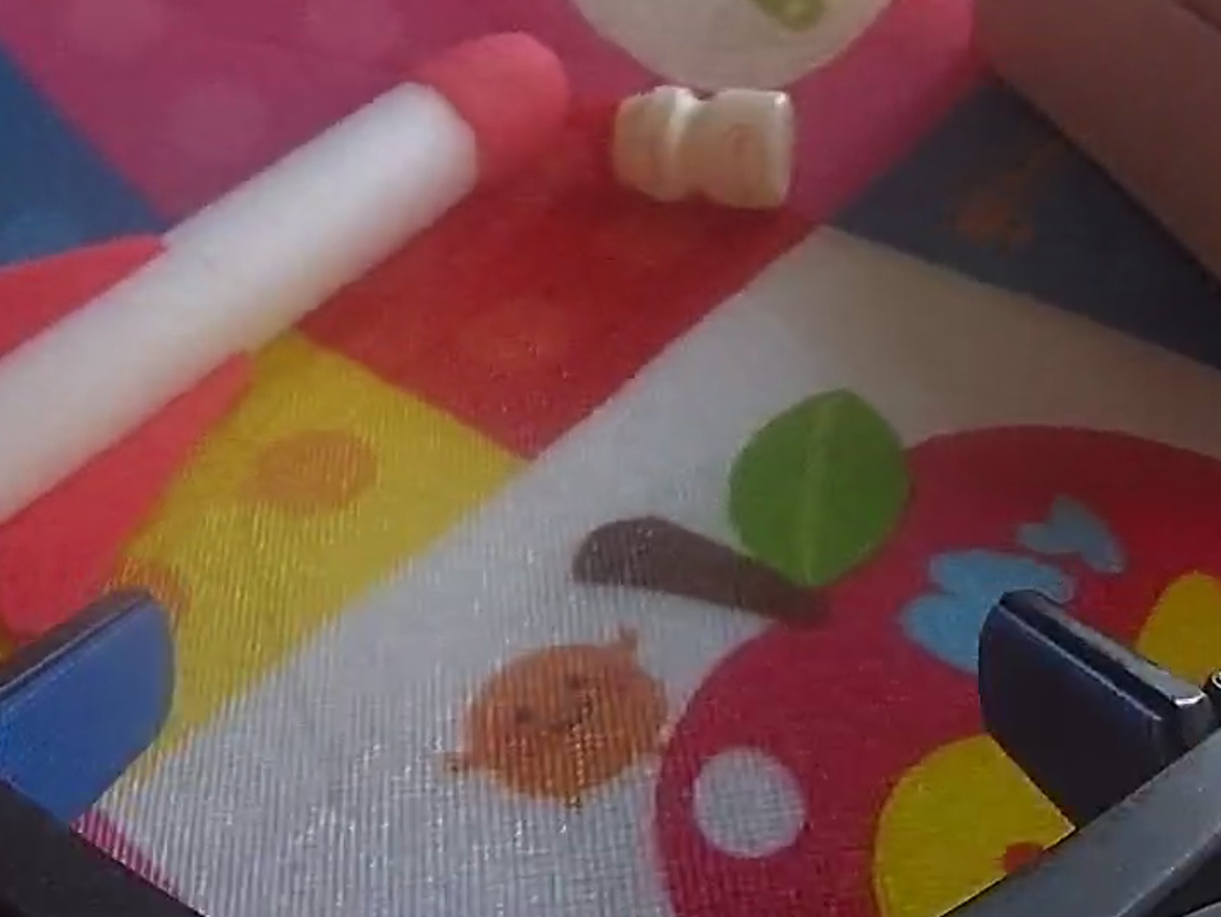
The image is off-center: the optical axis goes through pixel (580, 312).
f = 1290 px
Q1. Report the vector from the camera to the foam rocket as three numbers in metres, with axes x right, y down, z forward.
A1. (-0.065, -0.001, 0.225)

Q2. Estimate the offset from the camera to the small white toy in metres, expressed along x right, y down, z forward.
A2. (0.030, -0.031, 0.270)

